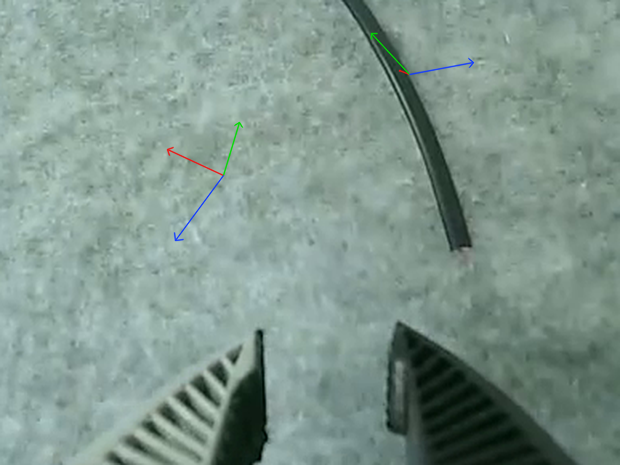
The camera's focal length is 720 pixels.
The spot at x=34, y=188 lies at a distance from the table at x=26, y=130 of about 2.2 centimeters.
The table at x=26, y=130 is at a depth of 22.6 centimeters.
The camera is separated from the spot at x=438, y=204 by 18.5 centimeters.
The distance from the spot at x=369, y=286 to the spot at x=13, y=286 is 9.8 centimeters.
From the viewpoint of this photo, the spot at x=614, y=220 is 17.6 centimeters away.
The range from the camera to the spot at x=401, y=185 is 19.2 centimeters.
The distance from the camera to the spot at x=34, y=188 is 21.5 centimeters.
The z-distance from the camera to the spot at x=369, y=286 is 18.1 centimeters.
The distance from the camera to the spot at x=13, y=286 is 20.1 centimeters.
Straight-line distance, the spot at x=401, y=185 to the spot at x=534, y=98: 4.5 centimeters.
